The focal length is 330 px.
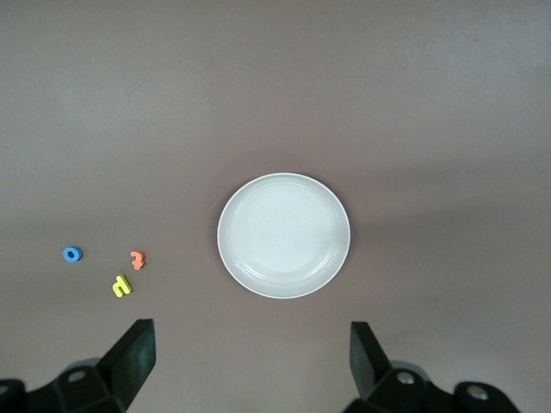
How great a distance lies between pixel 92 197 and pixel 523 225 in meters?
0.669

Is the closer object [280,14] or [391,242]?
[280,14]

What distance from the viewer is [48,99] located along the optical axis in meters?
0.470

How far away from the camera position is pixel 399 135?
0.483 metres

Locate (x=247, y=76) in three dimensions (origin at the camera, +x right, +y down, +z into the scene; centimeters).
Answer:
(-4.2, -18.4, 46.3)

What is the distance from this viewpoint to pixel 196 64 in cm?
45.9

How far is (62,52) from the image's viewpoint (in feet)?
1.494

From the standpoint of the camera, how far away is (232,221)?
1.657 feet

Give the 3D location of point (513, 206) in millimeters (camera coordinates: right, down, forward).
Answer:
(364, -3, 509)

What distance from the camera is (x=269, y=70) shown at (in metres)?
0.461

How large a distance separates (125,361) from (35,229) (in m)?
0.514

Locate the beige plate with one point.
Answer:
(282, 234)

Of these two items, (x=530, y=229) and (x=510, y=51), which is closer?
(x=510, y=51)

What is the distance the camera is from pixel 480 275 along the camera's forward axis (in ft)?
1.759

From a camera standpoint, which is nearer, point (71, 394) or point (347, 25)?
point (71, 394)

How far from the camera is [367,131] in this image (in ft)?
1.581

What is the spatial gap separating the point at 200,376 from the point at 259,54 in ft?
1.763

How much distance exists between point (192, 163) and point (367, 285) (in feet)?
1.104
